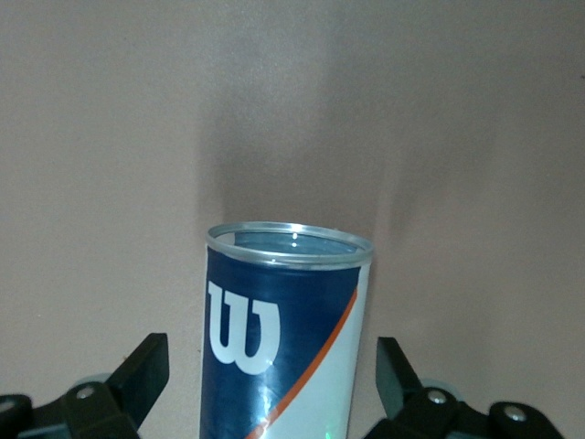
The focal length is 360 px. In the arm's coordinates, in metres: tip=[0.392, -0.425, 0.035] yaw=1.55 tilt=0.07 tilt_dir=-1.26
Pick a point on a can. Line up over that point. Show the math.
Can: pixel (282, 329)
Going straight down, the gripper lands at: (273, 357)
Offset right in the image ≈ 0.008 m
Offset up in the image ≈ 0.027 m
Image right, in the arm's axes = (cos(yaw), sin(yaw)) = (cos(1.55), sin(1.55)) = (0.021, 1.000)
Image up, in the arm's axes = (-sin(yaw), cos(yaw)) = (-1.000, 0.021)
Move = offset right * image right + offset up * image up = 0.008 * (0.021, 1.000) + 0.027 * (-1.000, 0.021) = (-0.027, 0.009) m
Goal = tip + move = (0.392, -0.425) + (-0.027, 0.009) = (0.365, -0.416) m
Length of the move = sqrt((-0.027)^2 + 0.009^2) = 0.028 m
Already lined up (within 0.02 m)? 0.028 >= 0.02, so no
